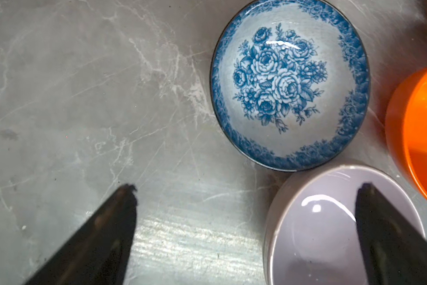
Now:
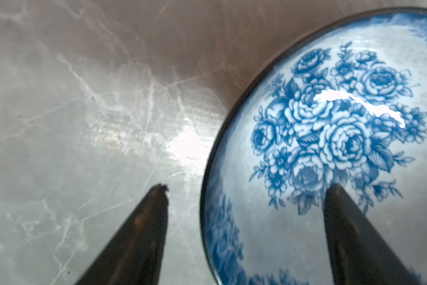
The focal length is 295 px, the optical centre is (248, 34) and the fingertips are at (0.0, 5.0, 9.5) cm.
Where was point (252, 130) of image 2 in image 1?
[233, 71]
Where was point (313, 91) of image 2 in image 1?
[265, 55]
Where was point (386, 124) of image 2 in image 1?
[307, 74]
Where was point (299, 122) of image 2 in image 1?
[259, 74]
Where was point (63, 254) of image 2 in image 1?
[117, 167]
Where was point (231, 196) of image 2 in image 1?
[224, 103]
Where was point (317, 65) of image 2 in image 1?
[266, 39]
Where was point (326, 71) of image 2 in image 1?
[271, 43]
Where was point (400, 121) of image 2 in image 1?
[314, 71]
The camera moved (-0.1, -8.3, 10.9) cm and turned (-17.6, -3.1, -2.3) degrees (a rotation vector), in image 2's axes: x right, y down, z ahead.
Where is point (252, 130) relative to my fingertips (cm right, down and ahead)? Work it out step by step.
Same point in image 1: (233, 71)
Lens distortion: small
With the camera's turn undone = (233, 71) rotated by (17.6, 3.1, 2.3) degrees = (249, -21)
Shift in y = -21 - 130 = -151 px
Pixels from centre = -21 - 34 = -55 px
Depth = (focal length · move down - pixels from centre · move ahead) / shift = (295 · (-8.3) - (-55) · 10.9) / (-151) = (-2448.5 - (-599.5)) / (-151) = -1849 / (-151) = 12.2 cm
Right of the camera ≈ 0.2 cm
Down from the camera ≈ 3.7 cm
Offset = (right, down, depth) - fingertips = (0.2, 3.7, 12.2) - (0.0, 5.0, 9.5) = (0.2, -1.3, 2.7) cm
Is that point where the fingertips would close? no
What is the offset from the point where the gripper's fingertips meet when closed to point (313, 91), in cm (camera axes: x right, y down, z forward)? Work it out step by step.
Same point in image 1: (265, 55)
Lens distortion: small
With the camera's turn undone = (265, 55) rotated by (17.6, 3.1, 2.3) degrees = (283, -36)
Shift in y = -36 - 91 = -127 px
Pixels from centre = -36 - 34 = -70 px
Depth = (focal length · move down - pixels from centre · move ahead) / shift = (295 · (-8.3) - (-70) · 10.9) / (-127) = (-2448.5 - (-763)) / (-127) = -1685.5 / (-127) = 13.3 cm
Right of the camera ≈ 2.9 cm
Down from the camera ≈ 2.4 cm
Offset = (right, down, depth) - fingertips = (2.9, 2.4, 13.3) - (0.0, 5.0, 9.5) = (2.9, -2.6, 3.8) cm
Is that point where the fingertips would close? no
